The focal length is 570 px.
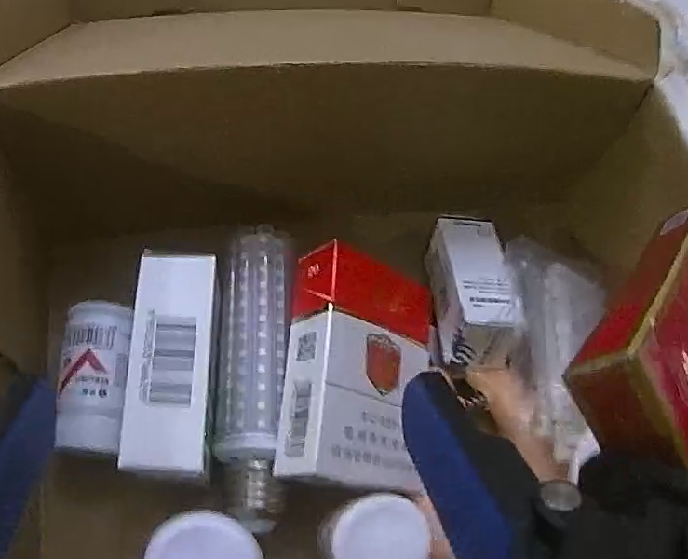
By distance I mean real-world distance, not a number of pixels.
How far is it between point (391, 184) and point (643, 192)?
11.9cm

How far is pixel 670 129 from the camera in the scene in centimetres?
21.3

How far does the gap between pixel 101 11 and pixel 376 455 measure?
29.5 cm

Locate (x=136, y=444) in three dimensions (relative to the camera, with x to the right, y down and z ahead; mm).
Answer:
(-63, 54, 168)

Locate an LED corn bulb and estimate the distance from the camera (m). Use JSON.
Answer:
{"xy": [250, 364], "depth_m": 0.210}

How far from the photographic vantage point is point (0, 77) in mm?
167

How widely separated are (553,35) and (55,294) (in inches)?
11.67

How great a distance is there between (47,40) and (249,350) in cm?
18.6

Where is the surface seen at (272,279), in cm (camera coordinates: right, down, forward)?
(-2.8, 0.0, 22.8)

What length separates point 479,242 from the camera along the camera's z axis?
24.8cm

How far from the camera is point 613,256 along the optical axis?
0.27 meters

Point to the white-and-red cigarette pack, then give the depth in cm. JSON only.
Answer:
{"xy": [353, 383], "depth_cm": 20.0}

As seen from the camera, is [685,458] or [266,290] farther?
[266,290]

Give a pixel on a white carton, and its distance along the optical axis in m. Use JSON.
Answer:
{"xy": [171, 374], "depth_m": 0.179}

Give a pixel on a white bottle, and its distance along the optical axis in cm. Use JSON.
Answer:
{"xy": [92, 378], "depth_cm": 19.3}

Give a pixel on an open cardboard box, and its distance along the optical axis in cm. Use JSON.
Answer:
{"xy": [4, 243], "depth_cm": 18.2}

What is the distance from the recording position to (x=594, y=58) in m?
0.24

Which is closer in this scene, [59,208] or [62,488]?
[62,488]

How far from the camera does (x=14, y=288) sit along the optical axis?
18.9cm

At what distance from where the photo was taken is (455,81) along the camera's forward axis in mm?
203

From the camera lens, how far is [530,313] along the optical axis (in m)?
0.23

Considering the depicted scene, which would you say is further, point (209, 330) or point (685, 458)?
point (209, 330)
